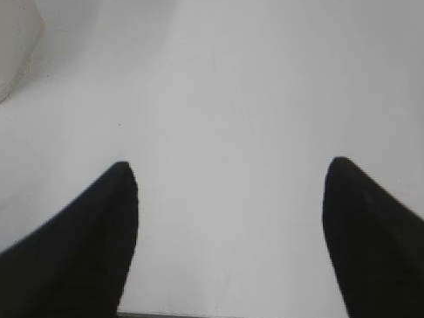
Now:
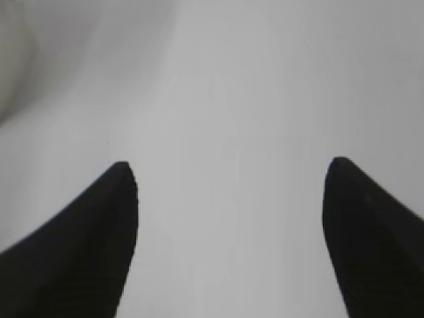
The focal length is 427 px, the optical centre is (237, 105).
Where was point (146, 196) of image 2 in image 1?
[154, 153]
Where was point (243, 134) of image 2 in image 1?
[246, 94]
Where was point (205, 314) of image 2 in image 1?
[217, 255]
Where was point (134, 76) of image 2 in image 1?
[138, 49]
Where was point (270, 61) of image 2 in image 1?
[268, 30]
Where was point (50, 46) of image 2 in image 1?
[56, 27]
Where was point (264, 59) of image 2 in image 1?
[262, 28]
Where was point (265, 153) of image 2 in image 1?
[268, 110]
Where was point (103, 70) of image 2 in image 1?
[108, 45]
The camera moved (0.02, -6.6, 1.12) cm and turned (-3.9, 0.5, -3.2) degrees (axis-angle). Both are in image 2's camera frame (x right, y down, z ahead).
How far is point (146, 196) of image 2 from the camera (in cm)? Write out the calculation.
Same point in image 1: (154, 153)
Lens distortion: small
Without the rotation = (154, 153) rotated by (3.9, -0.5, 3.2) degrees = (149, 119)
Shift in y = 119 - 196 = -77 px
Pixels from centre = 119 - 105 = 14 px
Depth = (focal length · move down - pixels from centre · move ahead) / shift = (427 · (-6.6) - 14 · 1.12) / (-77) = (-2818.2 - 15.68) / (-77) = -2833.88 / (-77) = 36.8 cm
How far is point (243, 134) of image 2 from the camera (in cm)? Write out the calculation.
Same point in image 1: (246, 94)
Lens distortion: small
Without the rotation = (246, 94) rotated by (3.9, -0.5, 3.2) degrees = (244, 65)
Shift in y = 65 - 134 = -69 px
Pixels from centre = 65 - 105 = -40 px
Depth = (focal length · move down - pixels from centre · move ahead) / shift = (427 · (-6.6) - (-40) · 1.12) / (-69) = (-2818.2 - (-44.8)) / (-69) = -2773.4 / (-69) = 40.2 cm
